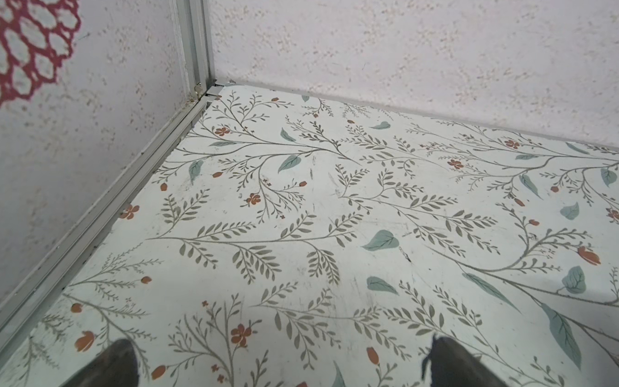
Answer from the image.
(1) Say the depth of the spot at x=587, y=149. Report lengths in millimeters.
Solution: The depth is 393 mm.
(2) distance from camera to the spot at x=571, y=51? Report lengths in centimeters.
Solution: 38 cm.
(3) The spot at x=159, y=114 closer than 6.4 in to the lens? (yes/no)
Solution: no
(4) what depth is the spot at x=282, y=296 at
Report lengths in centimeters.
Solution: Looks like 23 cm.
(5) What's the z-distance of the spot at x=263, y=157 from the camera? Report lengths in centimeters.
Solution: I'd say 33 cm.
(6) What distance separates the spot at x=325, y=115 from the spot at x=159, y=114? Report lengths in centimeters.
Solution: My estimate is 22 cm.
